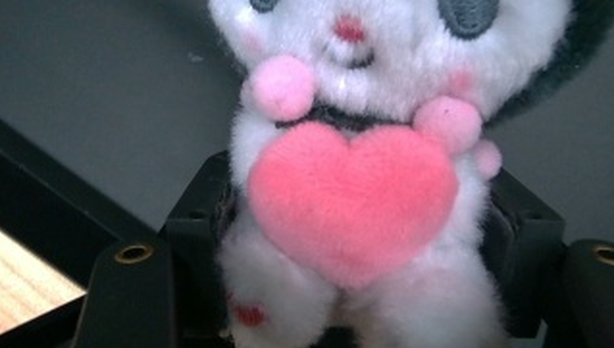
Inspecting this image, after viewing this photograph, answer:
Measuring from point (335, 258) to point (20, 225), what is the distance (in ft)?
0.27

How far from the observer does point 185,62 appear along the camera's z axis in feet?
0.40

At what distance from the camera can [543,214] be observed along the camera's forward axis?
72mm

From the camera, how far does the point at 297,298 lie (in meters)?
0.07

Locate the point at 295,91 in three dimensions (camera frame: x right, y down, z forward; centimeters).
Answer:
(-0.2, -1.2, 6.2)

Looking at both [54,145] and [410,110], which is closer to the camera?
[410,110]

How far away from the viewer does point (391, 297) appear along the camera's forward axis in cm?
6.3

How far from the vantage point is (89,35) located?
12.2cm

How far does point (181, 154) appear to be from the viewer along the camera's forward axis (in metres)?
0.12

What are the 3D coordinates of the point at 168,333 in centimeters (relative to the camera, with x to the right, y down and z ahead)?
(-1.7, 2.0, 5.2)

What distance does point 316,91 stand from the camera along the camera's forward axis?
6.5 cm

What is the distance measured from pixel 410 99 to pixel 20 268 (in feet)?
0.41

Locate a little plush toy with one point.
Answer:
[366,127]

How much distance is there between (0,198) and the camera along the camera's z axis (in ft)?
0.34

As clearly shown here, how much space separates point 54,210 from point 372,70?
9.8 centimetres

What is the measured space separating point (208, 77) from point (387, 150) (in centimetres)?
7.6
